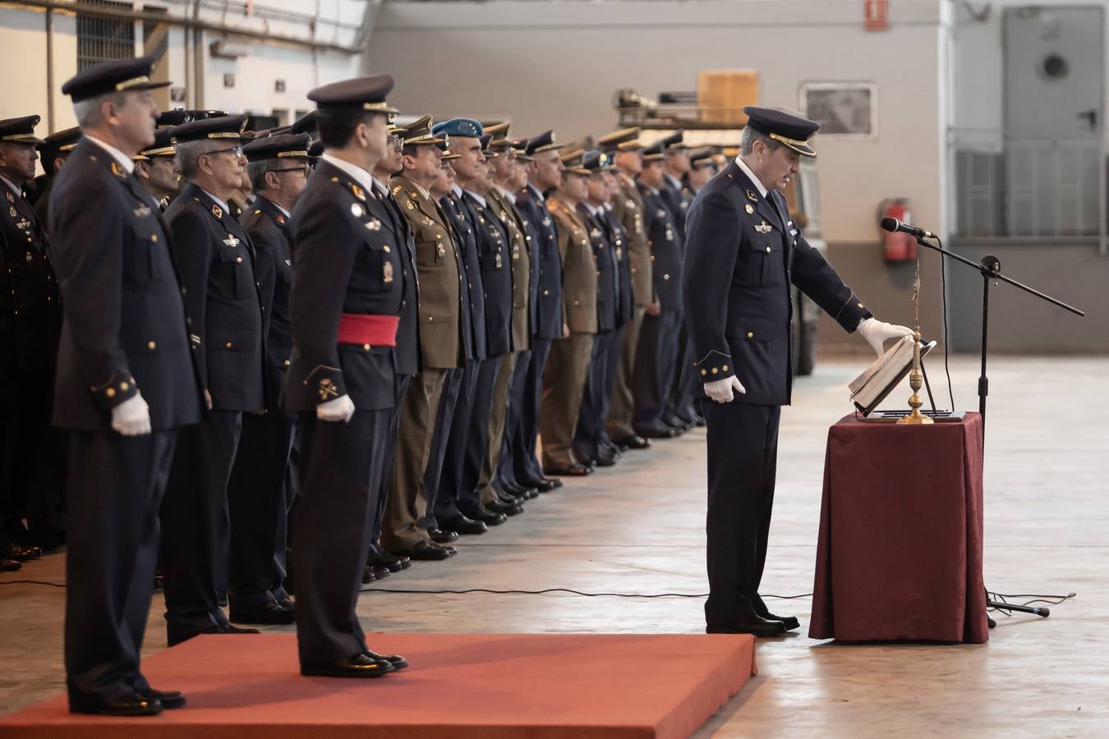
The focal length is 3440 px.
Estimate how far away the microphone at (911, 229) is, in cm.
1049.6
